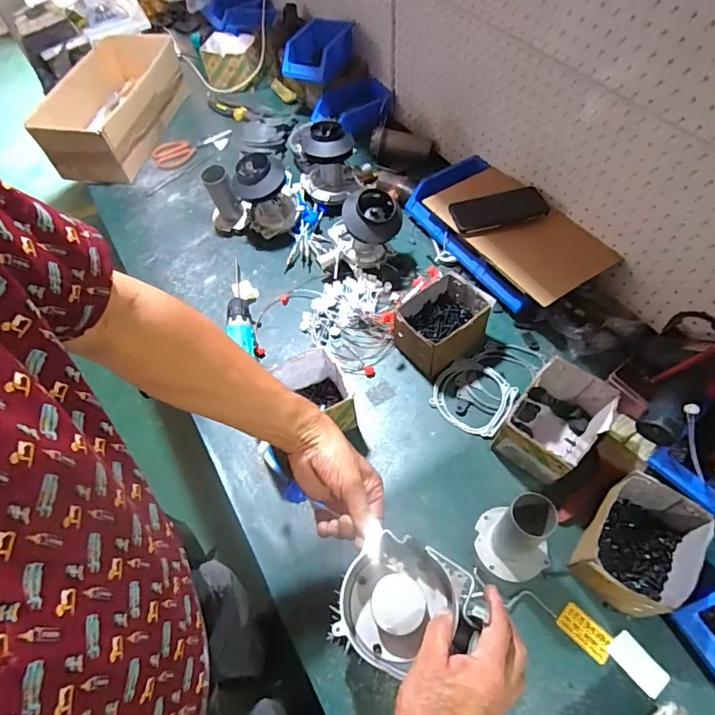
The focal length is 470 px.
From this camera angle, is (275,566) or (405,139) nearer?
(275,566)

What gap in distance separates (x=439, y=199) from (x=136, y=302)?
68.2 cm

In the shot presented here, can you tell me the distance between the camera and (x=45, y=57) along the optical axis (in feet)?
4.42

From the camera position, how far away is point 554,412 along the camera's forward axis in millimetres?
744

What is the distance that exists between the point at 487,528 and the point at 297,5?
1.44 meters

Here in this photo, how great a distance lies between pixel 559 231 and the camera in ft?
2.78

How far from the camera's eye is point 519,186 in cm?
92.2

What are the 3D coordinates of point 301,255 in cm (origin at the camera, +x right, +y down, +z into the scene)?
(-11.6, -20.9, 97.0)

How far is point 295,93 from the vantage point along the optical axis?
127.5cm

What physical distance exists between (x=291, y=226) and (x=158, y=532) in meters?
0.76

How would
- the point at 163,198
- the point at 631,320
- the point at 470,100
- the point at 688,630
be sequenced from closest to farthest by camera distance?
the point at 688,630 < the point at 631,320 < the point at 470,100 < the point at 163,198

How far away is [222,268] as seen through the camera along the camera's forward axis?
969mm

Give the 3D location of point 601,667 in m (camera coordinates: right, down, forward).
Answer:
(0.296, 0.377, 0.571)

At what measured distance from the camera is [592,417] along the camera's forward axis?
715 mm

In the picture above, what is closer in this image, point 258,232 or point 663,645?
point 663,645

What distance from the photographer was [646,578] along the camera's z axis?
603 mm

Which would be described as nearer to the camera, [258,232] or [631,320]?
[631,320]

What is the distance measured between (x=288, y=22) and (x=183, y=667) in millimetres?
1533

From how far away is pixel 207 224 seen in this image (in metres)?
1.05

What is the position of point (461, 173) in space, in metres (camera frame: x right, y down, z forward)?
(0.221, -0.390, 0.999)

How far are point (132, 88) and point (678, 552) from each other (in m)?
1.55

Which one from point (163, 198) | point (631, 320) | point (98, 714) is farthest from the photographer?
point (163, 198)

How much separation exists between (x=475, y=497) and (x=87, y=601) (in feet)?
1.77
